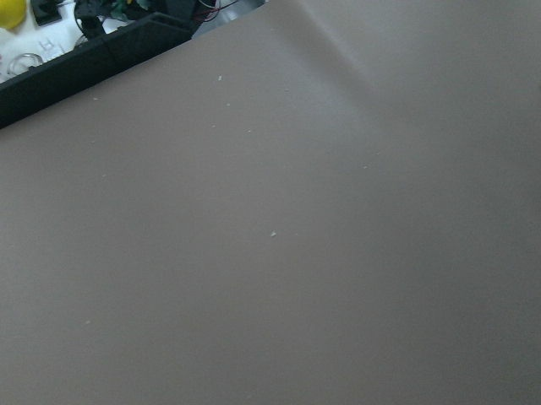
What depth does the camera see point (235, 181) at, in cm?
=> I'd say 46.6cm.
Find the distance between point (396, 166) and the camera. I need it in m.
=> Somewhere near 0.467m.
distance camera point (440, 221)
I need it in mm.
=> Roughly 444mm from the viewpoint.
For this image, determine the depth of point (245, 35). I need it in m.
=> Its depth is about 0.538m.
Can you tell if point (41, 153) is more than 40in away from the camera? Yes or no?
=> No.
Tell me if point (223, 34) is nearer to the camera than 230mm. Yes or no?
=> No.
